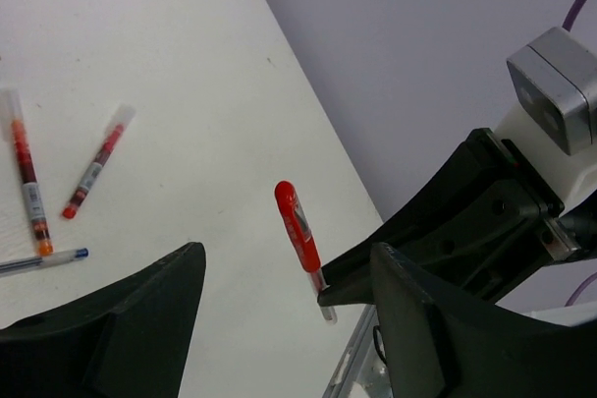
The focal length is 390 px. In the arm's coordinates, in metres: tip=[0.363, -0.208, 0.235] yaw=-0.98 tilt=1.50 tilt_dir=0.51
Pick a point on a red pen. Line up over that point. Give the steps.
Red pen: at (301, 230)
Where the gripper would land: (48, 345)
Offset right in the picture ≈ 0.018 m
Offset up in the picture ≈ 0.019 m
Picture right, in the arm's axes = (cos(yaw), sin(yaw)) = (cos(-0.98), sin(-0.98)) = (0.557, -0.830)
Picture up, in the arm's axes = (-sin(yaw), cos(yaw)) = (0.830, 0.557)
Move = offset right * picture right + offset up * picture up = 0.018 * (0.557, -0.830) + 0.019 * (0.830, 0.557) = (0.026, -0.004) m
New position = tip + move = (0.363, -0.208) + (0.026, -0.004) = (0.389, -0.212) m
Length of the move = sqrt(0.026^2 + (-0.004)^2) = 0.026 m
Lined up to begin with (within 0.02 m)? 0.026 >= 0.02, so no
